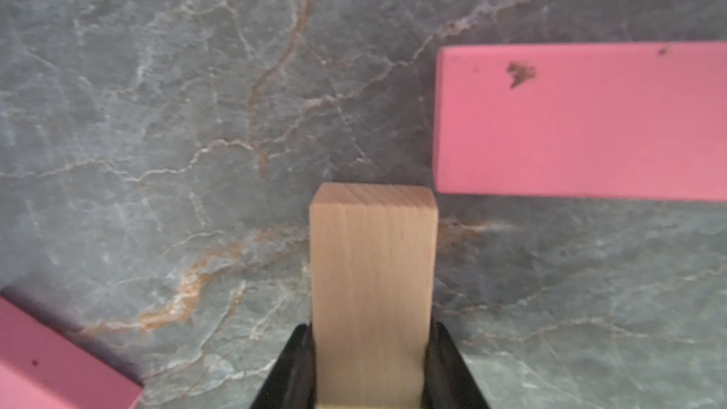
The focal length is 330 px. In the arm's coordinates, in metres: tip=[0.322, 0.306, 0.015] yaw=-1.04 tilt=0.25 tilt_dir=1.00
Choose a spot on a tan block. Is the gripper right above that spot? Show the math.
Tan block: pixel (374, 259)
Going straight down, the gripper lands at: (364, 349)
Gap right in the image ≈ 0.003 m
Gap up in the image ≈ 0.032 m
Image right, in the arm's axes = (cos(yaw), sin(yaw)) = (cos(-1.04), sin(-1.04)) = (0.506, -0.862)
Image up, in the arm's axes = (-sin(yaw), cos(yaw)) = (0.862, 0.506)
Move = gap right × image right + gap up × image up = 0.003 × (0.506, -0.862) + 0.032 × (0.862, 0.506) = (0.029, 0.014) m
Goal = tip + move = (0.322, 0.306) + (0.029, 0.014) = (0.351, 0.320) m
Length of the move = √(0.029² + 0.014²) = 0.032 m
Lined up (within 0.02 m)? 0.032 ≥ 0.02, so no
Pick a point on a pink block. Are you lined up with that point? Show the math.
Pink block: pixel (605, 121)
Going straight down, the gripper lands at: (364, 349)
Gap right in the image ≈ 0.049 m
Gap up in the image ≈ 0.063 m
Image right, in the arm's axes = (cos(yaw), sin(yaw)) = (cos(-1.04), sin(-1.04)) = (0.506, -0.862)
Image up, in the arm's axes = (-sin(yaw), cos(yaw)) = (0.862, 0.506)
Move = gap right × image right + gap up × image up = 0.049 × (0.506, -0.862) + 0.063 × (0.862, 0.506) = (0.079, -0.010) m
Goal = tip + move = (0.322, 0.306) + (0.079, -0.010) = (0.401, 0.296) m
Length of the move = √(0.079² + (-0.010)²) = 0.080 m
Lined up (within 0.02 m)? 0.080 ≥ 0.02, so no
